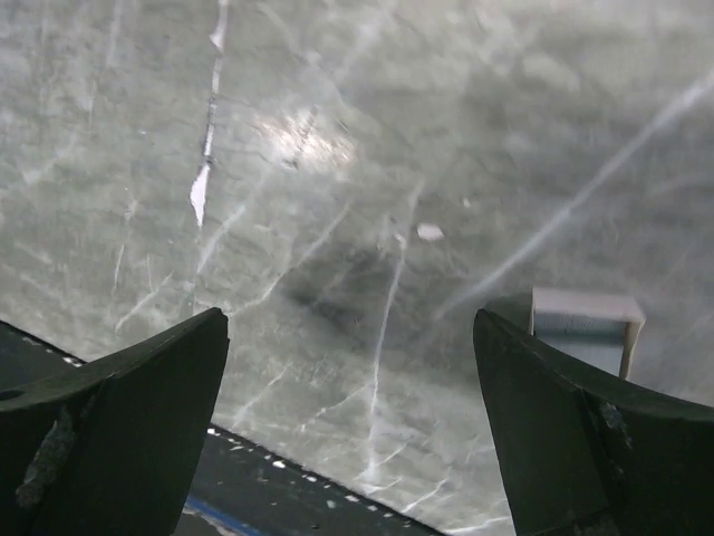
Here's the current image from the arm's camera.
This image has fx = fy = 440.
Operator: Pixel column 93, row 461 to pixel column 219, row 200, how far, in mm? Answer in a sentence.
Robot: The estimated distance from pixel column 219, row 200 to pixel column 93, row 461 is 106 mm.
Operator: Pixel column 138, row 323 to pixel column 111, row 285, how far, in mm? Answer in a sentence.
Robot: The estimated distance from pixel column 111, row 285 to pixel column 138, row 323 is 21 mm.
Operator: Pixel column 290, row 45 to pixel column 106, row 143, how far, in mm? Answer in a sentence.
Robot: The estimated distance from pixel column 106, row 143 to pixel column 290, row 45 is 87 mm.
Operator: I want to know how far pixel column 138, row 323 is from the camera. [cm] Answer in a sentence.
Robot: Pixel column 138, row 323 sits 20.4 cm from the camera.
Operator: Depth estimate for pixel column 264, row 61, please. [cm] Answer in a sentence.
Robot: Relative to the camera, pixel column 264, row 61 sits at a depth of 13.9 cm.
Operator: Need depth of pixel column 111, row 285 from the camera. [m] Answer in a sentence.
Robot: The depth of pixel column 111, row 285 is 0.199 m.
